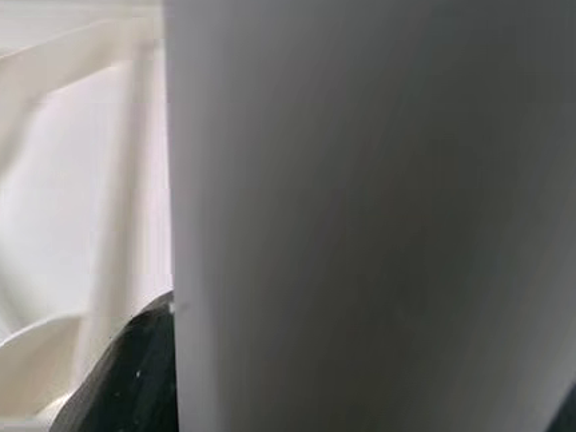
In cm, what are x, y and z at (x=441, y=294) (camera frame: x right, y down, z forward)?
(1.6, 0.8, 5.7)

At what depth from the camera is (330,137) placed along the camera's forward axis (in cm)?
5.3

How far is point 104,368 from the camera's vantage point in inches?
2.54

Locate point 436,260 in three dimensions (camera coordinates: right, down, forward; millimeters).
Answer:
(15, 4, 55)

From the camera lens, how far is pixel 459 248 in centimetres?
5.5

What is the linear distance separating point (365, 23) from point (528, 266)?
0.029 meters

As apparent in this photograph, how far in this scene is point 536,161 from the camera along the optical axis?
5.2cm

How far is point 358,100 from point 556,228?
23 millimetres

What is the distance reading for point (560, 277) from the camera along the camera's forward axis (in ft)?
0.185

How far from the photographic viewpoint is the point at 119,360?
0.210 feet

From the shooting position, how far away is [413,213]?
5.4 centimetres

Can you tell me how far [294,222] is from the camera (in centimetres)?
5.5

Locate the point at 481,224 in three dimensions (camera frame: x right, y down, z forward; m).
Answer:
(0.019, 0.001, 0.054)

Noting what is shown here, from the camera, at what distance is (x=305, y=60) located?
51mm

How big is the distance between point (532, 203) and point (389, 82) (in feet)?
0.059

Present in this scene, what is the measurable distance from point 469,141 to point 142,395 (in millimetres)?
44
